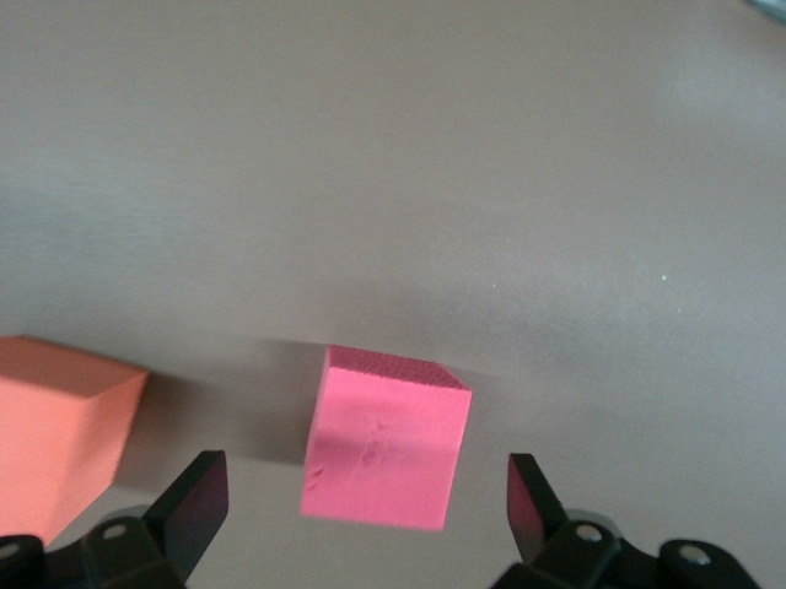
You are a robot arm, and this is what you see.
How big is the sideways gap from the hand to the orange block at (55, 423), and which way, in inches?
About 4.5 inches to the left.
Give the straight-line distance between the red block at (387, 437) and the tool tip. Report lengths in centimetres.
2.8 centimetres away.
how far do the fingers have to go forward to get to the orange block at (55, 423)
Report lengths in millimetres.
9 millimetres in the pointing direction.
